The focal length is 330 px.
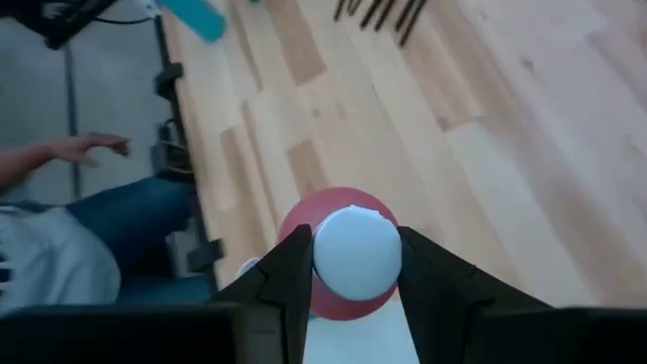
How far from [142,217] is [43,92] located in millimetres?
2076

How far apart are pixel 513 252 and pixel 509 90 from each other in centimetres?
16.2

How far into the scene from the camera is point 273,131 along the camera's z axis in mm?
436

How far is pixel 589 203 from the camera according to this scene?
0.941ft

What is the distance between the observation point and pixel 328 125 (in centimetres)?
40.6

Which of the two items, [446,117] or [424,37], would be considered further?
[424,37]

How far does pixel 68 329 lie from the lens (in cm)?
3.5

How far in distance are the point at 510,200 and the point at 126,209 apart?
81.3cm

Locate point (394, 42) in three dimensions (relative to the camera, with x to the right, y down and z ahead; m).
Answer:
(0.086, -0.169, 0.395)

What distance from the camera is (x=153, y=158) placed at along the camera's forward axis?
436 mm

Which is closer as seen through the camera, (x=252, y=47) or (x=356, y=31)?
(x=356, y=31)

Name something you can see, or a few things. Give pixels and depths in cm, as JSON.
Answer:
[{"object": "white cap", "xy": [353, 251], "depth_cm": 9.5}]

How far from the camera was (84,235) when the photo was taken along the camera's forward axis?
71.1cm

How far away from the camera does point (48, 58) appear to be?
2.288 m

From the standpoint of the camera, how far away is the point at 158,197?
828 millimetres

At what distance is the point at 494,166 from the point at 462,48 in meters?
0.139

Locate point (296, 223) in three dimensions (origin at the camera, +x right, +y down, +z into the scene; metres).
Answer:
(-0.010, 0.015, 0.122)

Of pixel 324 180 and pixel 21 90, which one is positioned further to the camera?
pixel 21 90
